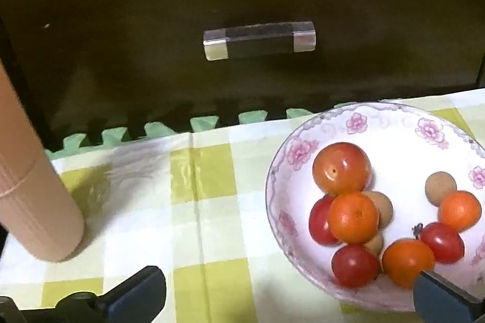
- length estimate for the drawer handle at [259, 40] (metres): 0.090
- lens-to-drawer handle at [259, 40] distance (metres): 0.290
